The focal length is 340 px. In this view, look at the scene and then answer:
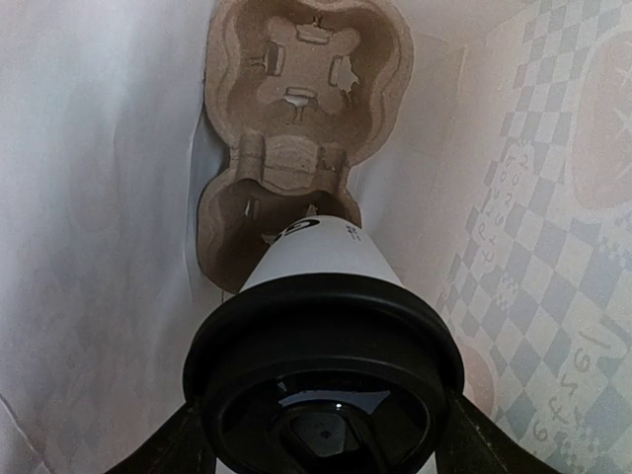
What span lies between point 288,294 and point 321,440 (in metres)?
0.043

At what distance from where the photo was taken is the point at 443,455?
0.074 m

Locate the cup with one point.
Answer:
[321,268]

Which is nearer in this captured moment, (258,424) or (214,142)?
(258,424)

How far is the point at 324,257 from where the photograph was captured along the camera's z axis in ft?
0.349

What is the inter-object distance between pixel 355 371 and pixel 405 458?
0.041m

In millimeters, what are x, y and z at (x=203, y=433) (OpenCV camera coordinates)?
(-30, 51, 73)

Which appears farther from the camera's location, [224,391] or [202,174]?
[202,174]

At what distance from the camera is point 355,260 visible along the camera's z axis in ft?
0.355

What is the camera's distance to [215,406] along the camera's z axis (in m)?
0.072

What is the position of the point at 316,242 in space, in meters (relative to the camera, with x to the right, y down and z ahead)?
(-0.002, 0.003, 0.126)

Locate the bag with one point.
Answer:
[100,197]

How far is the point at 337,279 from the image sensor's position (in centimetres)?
8.0

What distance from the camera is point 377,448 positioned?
7.8cm

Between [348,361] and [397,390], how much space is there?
0.055 ft

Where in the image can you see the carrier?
(297,59)

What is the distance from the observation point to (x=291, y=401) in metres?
0.074

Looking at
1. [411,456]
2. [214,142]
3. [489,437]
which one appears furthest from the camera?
[214,142]

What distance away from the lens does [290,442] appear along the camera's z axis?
0.259ft

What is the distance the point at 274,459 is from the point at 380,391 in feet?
0.128
